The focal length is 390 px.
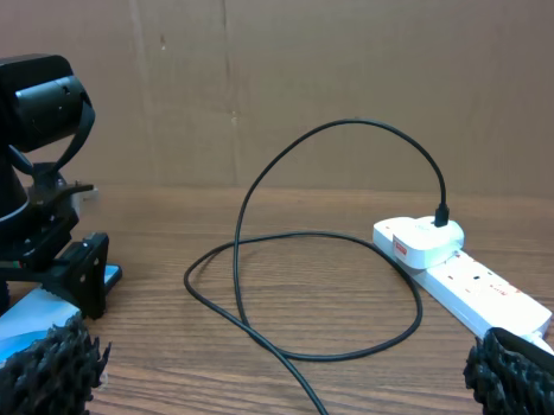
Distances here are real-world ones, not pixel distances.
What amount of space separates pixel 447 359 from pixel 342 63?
1.355 feet

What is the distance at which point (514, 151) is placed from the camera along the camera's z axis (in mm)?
561

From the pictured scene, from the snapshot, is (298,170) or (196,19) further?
(298,170)

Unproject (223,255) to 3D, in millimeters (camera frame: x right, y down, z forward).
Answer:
(-63, 58, 466)

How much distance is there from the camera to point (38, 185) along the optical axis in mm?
345

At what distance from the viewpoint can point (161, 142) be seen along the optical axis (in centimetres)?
64.7

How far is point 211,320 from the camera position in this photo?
1.206ft

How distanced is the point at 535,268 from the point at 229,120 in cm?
46.2

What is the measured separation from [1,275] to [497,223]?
0.555 meters

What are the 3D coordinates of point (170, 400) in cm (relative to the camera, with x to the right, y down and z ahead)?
(-8.0, 14.5, 29.3)

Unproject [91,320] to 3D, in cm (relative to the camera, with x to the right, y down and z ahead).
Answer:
(-17.6, 10.8, 37.5)

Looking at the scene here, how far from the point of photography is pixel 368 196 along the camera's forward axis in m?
0.597

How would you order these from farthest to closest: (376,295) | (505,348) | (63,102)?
1. (376,295)
2. (63,102)
3. (505,348)

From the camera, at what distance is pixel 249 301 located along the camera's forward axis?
389mm

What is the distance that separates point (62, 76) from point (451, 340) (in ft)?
1.296

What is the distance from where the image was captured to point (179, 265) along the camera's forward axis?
0.452 metres

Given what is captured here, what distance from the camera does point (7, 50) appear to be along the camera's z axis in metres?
0.623

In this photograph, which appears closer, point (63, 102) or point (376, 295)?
point (63, 102)

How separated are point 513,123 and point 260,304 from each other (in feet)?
1.485

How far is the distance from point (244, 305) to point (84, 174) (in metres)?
0.467

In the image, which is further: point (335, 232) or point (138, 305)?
point (335, 232)

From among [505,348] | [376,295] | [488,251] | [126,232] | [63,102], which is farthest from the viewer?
[126,232]

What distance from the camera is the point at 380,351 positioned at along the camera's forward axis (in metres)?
0.322
